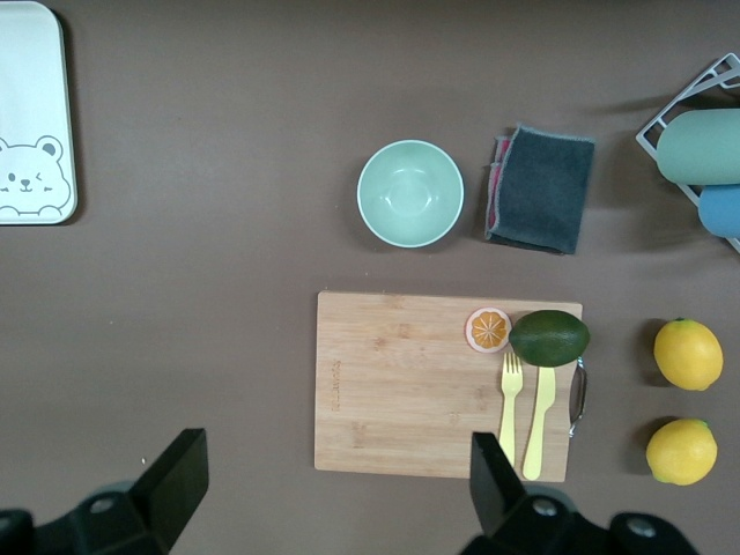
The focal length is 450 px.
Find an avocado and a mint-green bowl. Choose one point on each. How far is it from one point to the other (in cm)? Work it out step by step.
Avocado: pixel (549, 337), depth ≈ 49.8 cm
Mint-green bowl: pixel (409, 193), depth ≈ 54.8 cm
Gap across the image ≈ 22.8 cm
Depth gap = 54.8 − 49.8 = 5.0 cm
Total distance = √(gap across the image² + depth gap²) = √(22.8² + 5.0²) = 23.3 cm
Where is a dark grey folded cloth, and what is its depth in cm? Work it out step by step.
Pixel: (539, 189)
Opposite edges: (526, 247), (547, 133)
Span in the image = √((547 − 526)² + (247 − 133)²) = 116 px
True span ≈ 14.1 cm
Distance from the camera = focal length × true span / span in the image = 450 × 14.1 / 116 = 54.7 cm
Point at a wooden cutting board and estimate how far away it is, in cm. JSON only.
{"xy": [445, 384], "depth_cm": 57.1}
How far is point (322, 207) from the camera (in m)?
0.566
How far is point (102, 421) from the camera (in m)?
0.608
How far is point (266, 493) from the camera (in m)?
0.612
